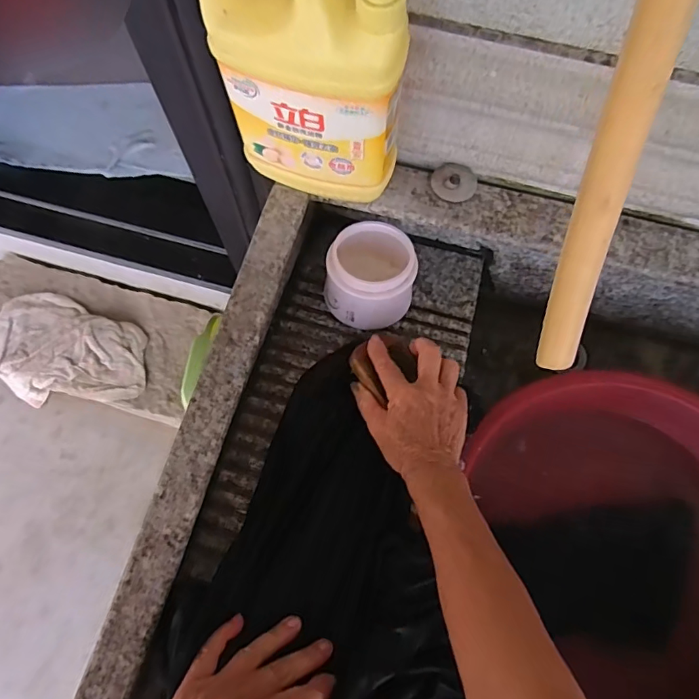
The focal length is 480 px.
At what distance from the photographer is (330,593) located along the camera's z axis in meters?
0.41

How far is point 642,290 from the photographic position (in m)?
0.59

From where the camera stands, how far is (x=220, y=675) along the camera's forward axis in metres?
0.36

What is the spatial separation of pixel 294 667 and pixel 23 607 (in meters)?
1.06

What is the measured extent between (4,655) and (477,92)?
1401 millimetres

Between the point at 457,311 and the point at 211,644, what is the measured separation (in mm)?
407

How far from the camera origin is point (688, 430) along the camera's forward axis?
1.717 feet

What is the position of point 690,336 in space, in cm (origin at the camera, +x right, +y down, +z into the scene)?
(45.3, -1.7, 64.5)

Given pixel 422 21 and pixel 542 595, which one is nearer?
pixel 422 21

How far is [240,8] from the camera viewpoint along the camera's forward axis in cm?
33.6

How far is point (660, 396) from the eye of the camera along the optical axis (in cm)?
50.9

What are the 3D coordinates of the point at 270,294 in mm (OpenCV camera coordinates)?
(-76, -53, 467)

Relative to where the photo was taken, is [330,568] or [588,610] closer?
[330,568]

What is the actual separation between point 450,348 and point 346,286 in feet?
0.47

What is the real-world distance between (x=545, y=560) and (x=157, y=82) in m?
0.68

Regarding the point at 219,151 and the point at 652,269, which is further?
the point at 219,151

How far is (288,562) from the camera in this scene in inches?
16.64

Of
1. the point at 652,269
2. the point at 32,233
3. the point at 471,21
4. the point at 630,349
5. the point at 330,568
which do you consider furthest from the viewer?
the point at 32,233

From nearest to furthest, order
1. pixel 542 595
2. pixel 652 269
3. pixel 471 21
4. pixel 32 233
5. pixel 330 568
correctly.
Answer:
pixel 471 21 → pixel 330 568 → pixel 652 269 → pixel 542 595 → pixel 32 233

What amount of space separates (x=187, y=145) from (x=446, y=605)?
1.906 feet

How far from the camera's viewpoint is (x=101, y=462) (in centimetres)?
117.9

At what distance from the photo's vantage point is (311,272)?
58.5 centimetres

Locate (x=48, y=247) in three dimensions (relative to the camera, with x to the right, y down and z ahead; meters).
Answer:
(-0.740, -0.251, 1.193)
